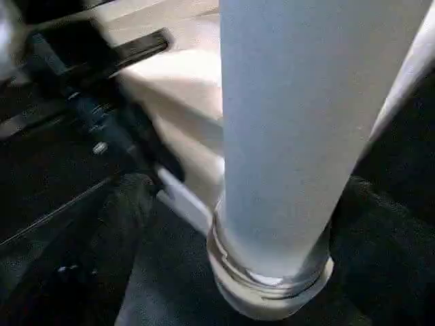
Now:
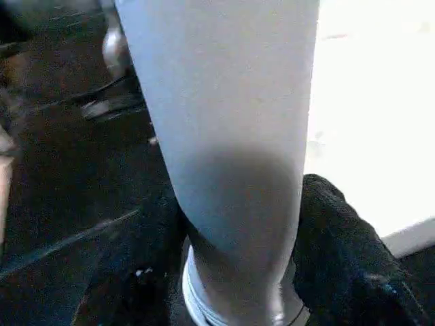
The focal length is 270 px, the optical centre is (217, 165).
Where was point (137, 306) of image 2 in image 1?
on the gripper
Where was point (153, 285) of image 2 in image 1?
on the gripper
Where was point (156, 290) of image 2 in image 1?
on the gripper
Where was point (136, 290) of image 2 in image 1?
on the gripper
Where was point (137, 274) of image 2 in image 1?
on the gripper
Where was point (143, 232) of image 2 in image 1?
on the gripper
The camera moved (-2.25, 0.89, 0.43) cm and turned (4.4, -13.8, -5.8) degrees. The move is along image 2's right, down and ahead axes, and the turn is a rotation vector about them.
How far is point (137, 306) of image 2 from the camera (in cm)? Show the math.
Match in image 1: it moves with the camera, so can't triangulate
Estimated depth: about 6.2 cm
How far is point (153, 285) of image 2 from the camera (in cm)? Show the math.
Match in image 1: it moves with the camera, so can't triangulate
Estimated depth: about 6.6 cm
